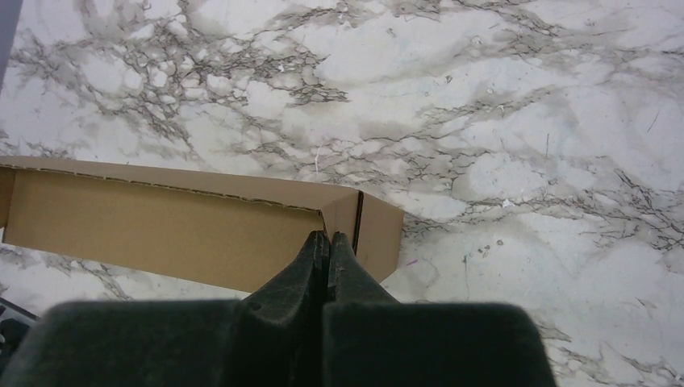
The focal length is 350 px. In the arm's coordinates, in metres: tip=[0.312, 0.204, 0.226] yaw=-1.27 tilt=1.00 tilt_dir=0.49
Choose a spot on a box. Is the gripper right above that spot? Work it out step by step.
Box: pixel (212, 229)
Going straight down, the gripper lands at: (394, 234)
Error right in the picture ≈ -0.083 m
Error up in the picture ≈ 0.006 m
Picture right, in the arm's axes = (cos(yaw), sin(yaw)) = (cos(-1.27), sin(-1.27)) = (0.296, -0.955)
Picture up, in the arm's axes = (-sin(yaw), cos(yaw)) = (0.955, 0.296)
Move = error right × picture right + error up × picture up = -0.083 × (0.296, -0.955) + 0.006 × (0.955, 0.296) = (-0.019, 0.081) m
Target = tip + move = (0.312, 0.204) + (-0.019, 0.081) = (0.293, 0.285) m
Length of the move = √((-0.019)² + 0.081²) = 0.083 m
Lined up (within 0.02 m)? 0.083 ≥ 0.02, so no
